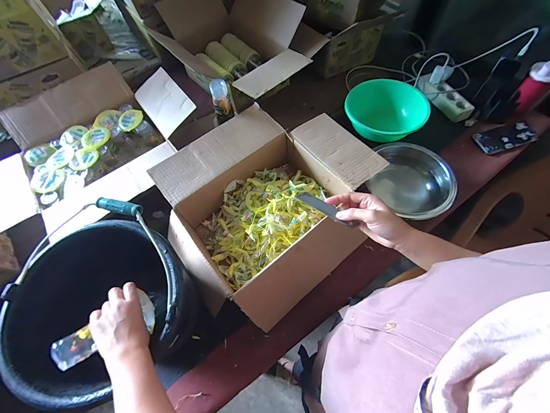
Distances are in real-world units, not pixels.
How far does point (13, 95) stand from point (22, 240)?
0.875 meters

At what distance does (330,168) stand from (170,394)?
1.927 feet

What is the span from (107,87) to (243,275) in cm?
67.8

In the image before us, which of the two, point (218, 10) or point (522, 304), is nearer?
point (522, 304)

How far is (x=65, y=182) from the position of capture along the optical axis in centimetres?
63.0

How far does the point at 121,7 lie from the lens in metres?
0.976

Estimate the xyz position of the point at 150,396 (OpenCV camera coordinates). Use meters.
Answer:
(-0.137, 0.209, 0.275)

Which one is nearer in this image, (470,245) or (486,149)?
(486,149)

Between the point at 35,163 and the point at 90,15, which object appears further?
the point at 90,15

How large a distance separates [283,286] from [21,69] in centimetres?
100.9

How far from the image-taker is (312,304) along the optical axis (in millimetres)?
592

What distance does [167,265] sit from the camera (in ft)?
1.310

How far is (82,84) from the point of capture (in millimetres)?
722

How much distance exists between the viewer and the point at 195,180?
58.3 cm

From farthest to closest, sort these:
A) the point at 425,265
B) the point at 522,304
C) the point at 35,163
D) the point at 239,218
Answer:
1. the point at 35,163
2. the point at 239,218
3. the point at 425,265
4. the point at 522,304

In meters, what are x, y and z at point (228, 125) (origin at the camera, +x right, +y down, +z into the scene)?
(-0.119, -0.209, 0.645)

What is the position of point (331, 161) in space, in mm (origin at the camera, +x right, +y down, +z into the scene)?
(134, -107, 589)

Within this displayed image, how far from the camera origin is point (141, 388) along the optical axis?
0.903 ft

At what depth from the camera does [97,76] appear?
73.1 cm

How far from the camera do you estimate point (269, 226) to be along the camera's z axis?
0.582 m

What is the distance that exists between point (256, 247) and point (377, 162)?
13.75 inches

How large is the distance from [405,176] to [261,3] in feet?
2.234

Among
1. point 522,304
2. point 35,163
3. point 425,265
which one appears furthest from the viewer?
point 35,163
